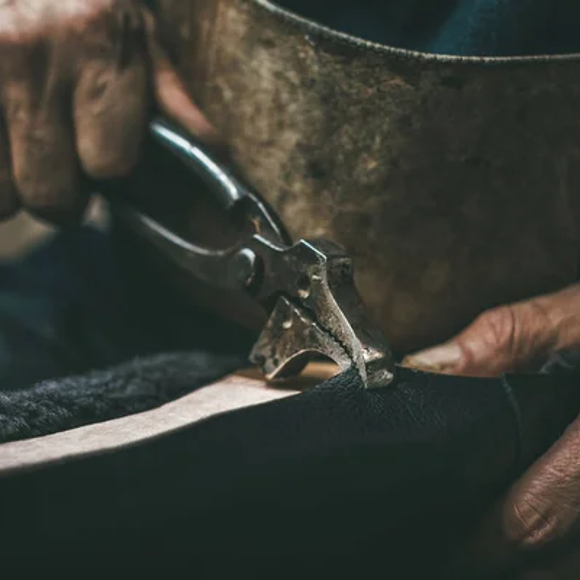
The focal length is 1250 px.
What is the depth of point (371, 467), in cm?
38.2
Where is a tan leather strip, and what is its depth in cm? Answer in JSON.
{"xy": [92, 434], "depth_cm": 38.1}
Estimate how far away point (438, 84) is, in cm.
44.3
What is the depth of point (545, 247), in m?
0.47
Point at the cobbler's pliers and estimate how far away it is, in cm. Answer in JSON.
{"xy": [274, 276], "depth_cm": 44.4}
